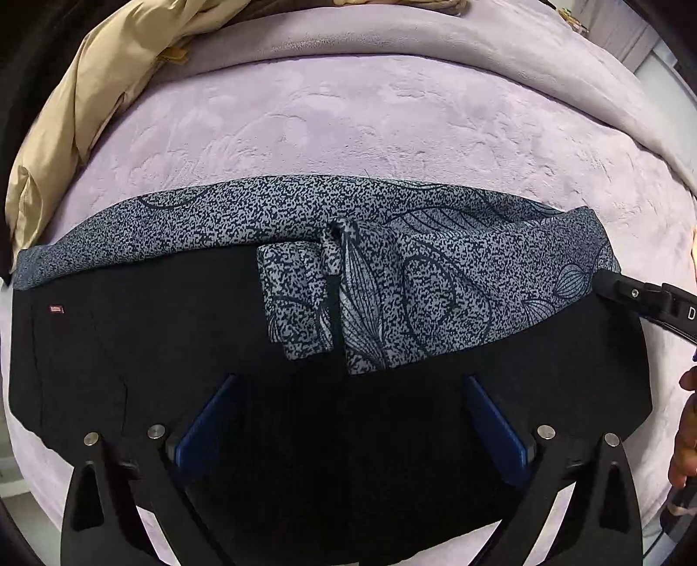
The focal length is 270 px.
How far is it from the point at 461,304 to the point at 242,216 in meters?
0.14

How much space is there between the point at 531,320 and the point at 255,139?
0.844 ft

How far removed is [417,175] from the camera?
190 mm

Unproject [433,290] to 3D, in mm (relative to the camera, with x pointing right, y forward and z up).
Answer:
(47, 145, 3)

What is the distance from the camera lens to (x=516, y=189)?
0.619 feet

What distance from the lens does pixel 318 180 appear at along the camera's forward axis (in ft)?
0.48

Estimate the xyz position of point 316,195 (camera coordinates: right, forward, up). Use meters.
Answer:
(-0.019, 0.147, 0.057)

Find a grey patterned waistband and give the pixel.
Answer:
(392,227)

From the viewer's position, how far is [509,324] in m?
0.15

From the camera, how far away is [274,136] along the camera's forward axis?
19.6 cm

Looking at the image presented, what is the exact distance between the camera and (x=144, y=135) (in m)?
0.19

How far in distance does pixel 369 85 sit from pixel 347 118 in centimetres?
5.9

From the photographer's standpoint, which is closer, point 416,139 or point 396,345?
point 396,345

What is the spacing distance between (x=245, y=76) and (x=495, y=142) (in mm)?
264

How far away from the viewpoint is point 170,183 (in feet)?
0.61

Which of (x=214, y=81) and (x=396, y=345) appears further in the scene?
(x=214, y=81)

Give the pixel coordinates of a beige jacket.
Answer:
(87, 109)

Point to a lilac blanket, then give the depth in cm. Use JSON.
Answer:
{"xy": [392, 109], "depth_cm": 20.3}

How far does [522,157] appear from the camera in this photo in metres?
0.20
